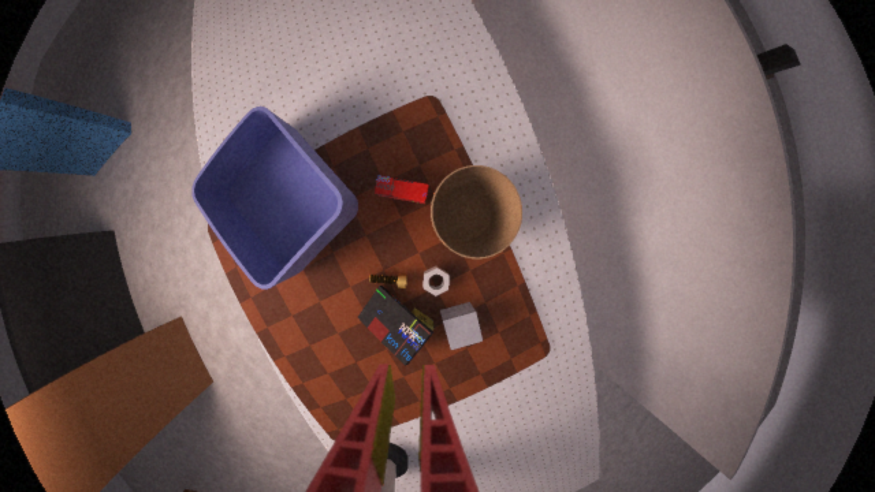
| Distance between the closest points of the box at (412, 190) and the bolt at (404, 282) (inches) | 3.7 inches |
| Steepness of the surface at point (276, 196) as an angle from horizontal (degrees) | 0 degrees |
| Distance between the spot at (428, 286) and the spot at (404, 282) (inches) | 1.3 inches |
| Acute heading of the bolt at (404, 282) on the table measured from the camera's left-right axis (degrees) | 5 degrees |
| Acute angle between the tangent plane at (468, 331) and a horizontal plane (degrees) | 0 degrees |
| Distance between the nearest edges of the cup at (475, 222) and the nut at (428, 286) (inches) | 1.5 inches |
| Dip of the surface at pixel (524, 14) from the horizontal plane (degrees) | 90 degrees |
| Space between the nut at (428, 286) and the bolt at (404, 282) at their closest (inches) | 0.8 inches |
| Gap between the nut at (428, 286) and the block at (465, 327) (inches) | 1.0 inches |
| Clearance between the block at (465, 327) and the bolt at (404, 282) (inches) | 2.2 inches |
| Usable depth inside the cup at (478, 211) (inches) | 3.2 inches |
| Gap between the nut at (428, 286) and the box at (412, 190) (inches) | 3.3 inches |
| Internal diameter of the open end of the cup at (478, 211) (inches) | 3.7 inches |
